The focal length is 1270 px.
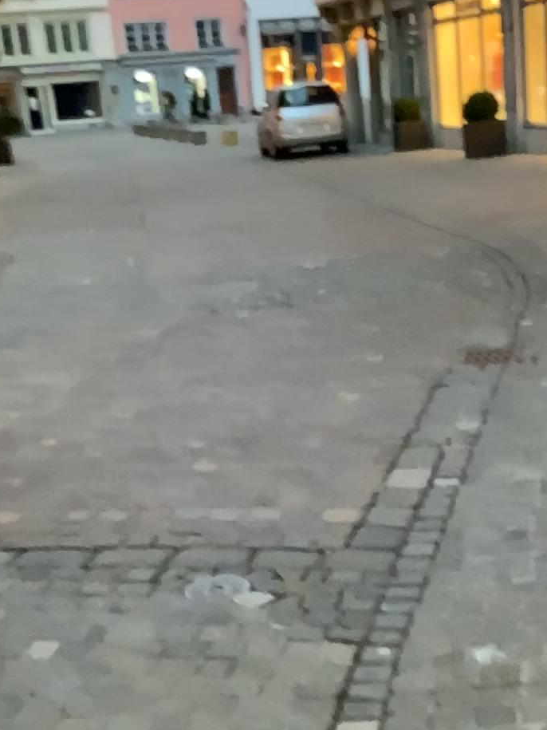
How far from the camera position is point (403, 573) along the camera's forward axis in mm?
3442

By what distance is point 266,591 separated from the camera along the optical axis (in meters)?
3.42

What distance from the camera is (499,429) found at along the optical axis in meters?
4.75

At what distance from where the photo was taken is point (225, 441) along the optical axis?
4918 mm

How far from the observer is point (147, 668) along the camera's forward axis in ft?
9.84

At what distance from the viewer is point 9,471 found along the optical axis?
15.7 ft
